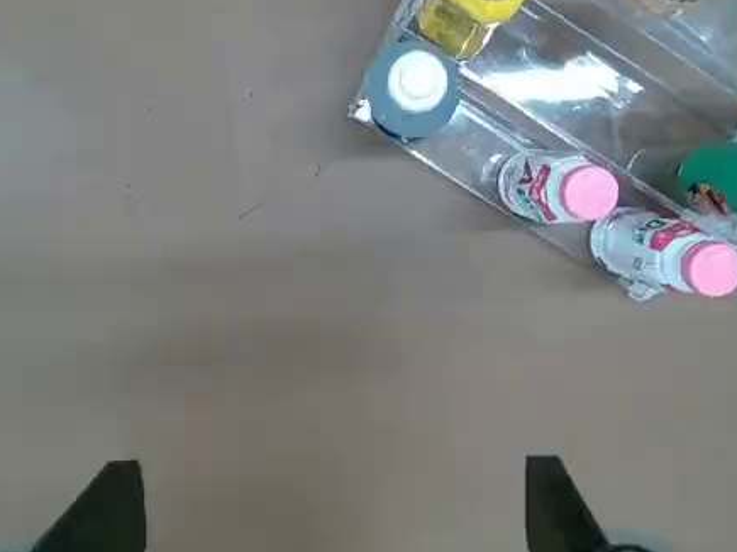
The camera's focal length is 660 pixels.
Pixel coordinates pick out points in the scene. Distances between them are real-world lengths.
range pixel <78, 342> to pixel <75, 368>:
3 centimetres
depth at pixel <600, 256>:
64 centimetres
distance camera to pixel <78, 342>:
69 centimetres
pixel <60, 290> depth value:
68 centimetres
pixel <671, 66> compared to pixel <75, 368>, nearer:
pixel <671, 66>
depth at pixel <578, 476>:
71 centimetres
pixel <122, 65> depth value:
64 centimetres
